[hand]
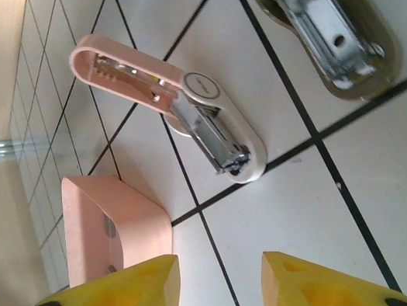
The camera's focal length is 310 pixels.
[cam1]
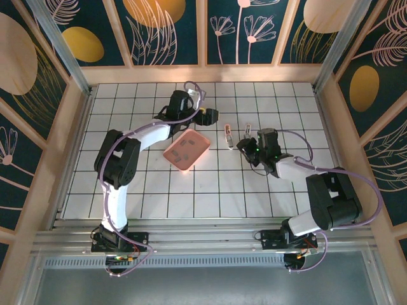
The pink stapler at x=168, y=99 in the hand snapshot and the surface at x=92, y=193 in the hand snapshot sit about 115 mm from each other.
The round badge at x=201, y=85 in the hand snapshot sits 165 mm from the camera.
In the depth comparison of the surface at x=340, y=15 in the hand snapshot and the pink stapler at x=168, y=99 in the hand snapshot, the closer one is the surface at x=340, y=15 in the hand snapshot.
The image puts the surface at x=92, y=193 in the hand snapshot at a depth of 242 mm.
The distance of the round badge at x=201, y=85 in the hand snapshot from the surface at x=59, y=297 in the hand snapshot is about 123 mm.
